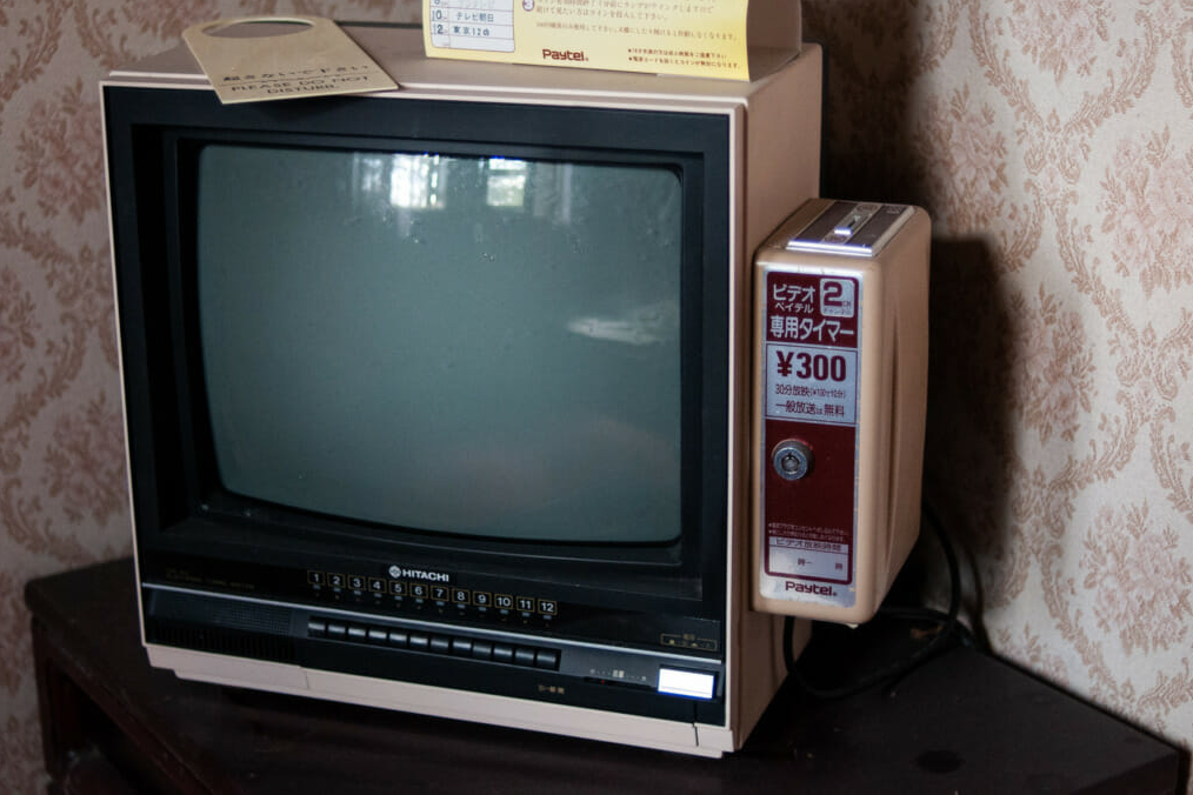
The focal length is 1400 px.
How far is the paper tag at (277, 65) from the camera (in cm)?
111.3
